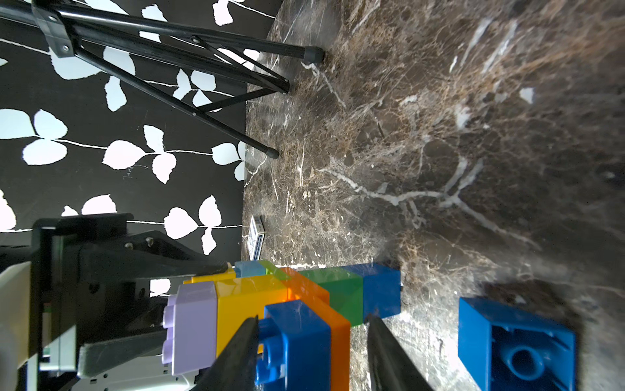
The blue prong near (297, 338) sits 1.4 cm from the gripper's fingertips.
The planar move that aligns the end effector with the loose blue lego brick near (513, 349) is 9.0 cm right and 1.0 cm down.
To be level with the tripod near (270, 88), the gripper must still advance 35.9 cm.
The gap from the gripper tips to the orange crossbar near (338, 338) is around 1.2 cm.
Measured sideways from the fingers, the position of the tripod near (270, 88) is 7.1 cm left.
In the gripper frame, the vertical correction needed to align with the tripod near (270, 88) is 8.1 cm up.
